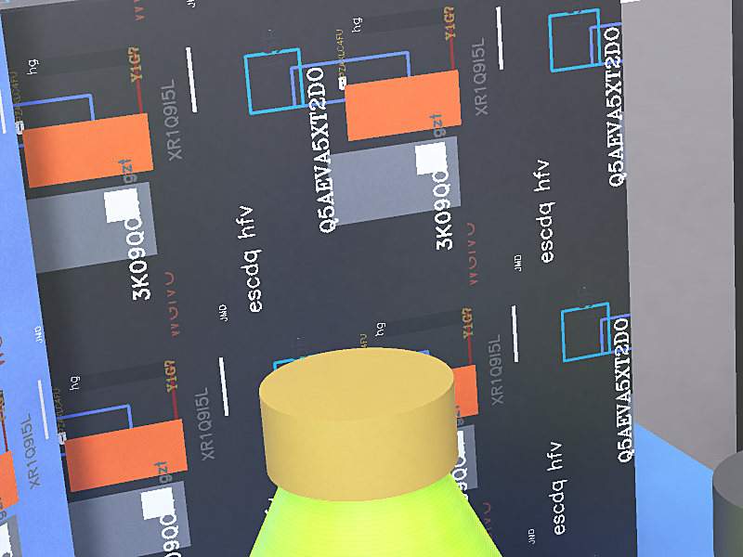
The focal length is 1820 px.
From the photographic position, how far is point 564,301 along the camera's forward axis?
489 millimetres

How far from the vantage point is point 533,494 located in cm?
50.3

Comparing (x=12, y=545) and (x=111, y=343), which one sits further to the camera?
(x=111, y=343)

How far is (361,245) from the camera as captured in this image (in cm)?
46.7

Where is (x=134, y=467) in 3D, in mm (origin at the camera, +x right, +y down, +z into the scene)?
(-60, 48, 465)

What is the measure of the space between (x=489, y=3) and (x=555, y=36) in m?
0.021

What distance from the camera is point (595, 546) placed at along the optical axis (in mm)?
514

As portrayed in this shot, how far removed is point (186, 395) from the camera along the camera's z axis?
1.520 ft

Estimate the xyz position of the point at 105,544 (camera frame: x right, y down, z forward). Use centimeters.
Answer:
(-6.8, 6.8, 46.8)

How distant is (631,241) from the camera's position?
3182 mm

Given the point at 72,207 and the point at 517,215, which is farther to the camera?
the point at 517,215

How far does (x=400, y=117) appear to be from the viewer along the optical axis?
0.460m

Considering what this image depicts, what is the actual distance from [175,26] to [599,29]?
11.1 cm

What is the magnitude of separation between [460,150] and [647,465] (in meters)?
0.174

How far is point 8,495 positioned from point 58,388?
0.041m

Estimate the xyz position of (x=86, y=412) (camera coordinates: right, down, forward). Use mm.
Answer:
(-71, 34, 457)

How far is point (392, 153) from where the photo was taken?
1.516 ft

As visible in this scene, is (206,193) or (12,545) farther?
(206,193)

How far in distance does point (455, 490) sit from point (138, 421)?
0.192 m

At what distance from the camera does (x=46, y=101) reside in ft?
1.417

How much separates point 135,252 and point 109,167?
0.074 feet
